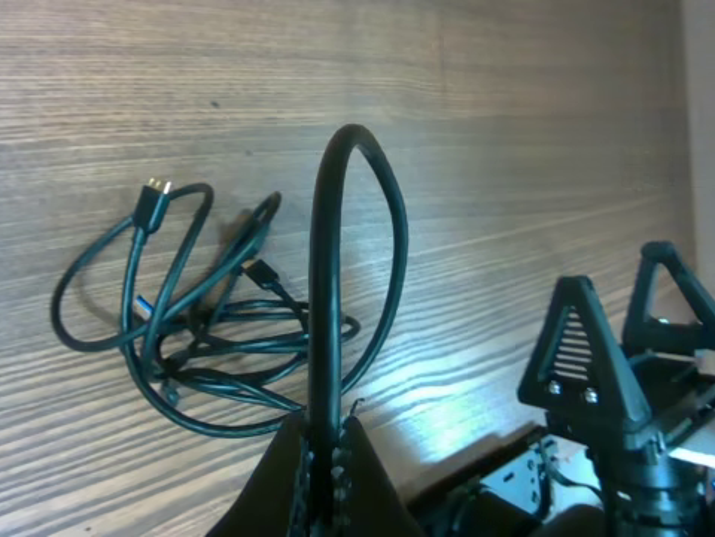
how far away is the surface at column 677, row 152 from the surface at column 551, row 60
a) 17.6cm
b) 29.2cm
c) 79.7cm
d) 48.2cm
b
Given the surface at column 69, row 94 and the surface at column 677, row 152, return the one closer to the camera.
a) the surface at column 677, row 152
b) the surface at column 69, row 94
b
Camera-to-surface at column 14, row 61 range?
a) 48.9cm
b) 27.4cm
b
Calculate the distance from the surface at column 14, row 61 to the surface at column 587, row 272.
a) 31.4cm
b) 215.6cm
c) 113.4cm
d) 59.7cm
d
How far away does the surface at column 587, row 272 sit from the point where this was shot?
a) 487.7cm
b) 60.0cm
c) 242.6cm
d) 120.7cm
b
Which is more close to camera, the surface at column 551, row 60 or the surface at column 109, row 120?
a) the surface at column 551, row 60
b) the surface at column 109, row 120
b
How far away from the viewer does the surface at column 374, row 42 sit?
a) 41.9cm
b) 24.1cm
a
